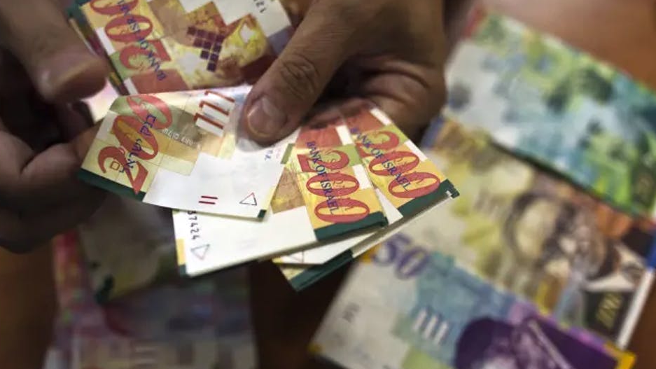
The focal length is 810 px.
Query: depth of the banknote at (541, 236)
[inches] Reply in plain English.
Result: The banknote at (541, 236) appears at a camera distance of 15.9 in.
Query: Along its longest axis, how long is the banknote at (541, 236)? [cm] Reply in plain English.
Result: In real life, the banknote at (541, 236) is about 13.3 cm long.
